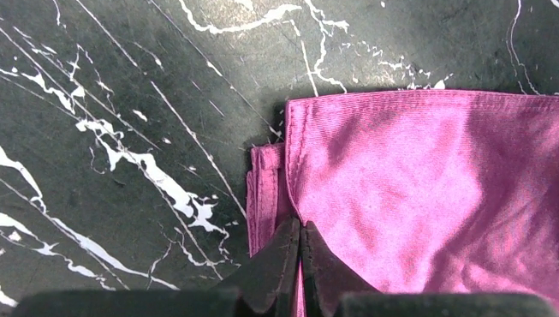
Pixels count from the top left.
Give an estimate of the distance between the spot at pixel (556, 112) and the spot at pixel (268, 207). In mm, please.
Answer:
148 millimeters.
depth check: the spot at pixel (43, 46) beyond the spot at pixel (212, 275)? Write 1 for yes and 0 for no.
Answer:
0
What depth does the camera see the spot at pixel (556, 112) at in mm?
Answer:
172 millimeters.
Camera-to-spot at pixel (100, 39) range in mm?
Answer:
123 millimeters.
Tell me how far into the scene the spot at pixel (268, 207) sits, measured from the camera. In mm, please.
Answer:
148 millimeters.
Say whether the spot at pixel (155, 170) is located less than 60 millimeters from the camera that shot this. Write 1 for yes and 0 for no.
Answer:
0
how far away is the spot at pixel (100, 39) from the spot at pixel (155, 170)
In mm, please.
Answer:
46 millimeters.
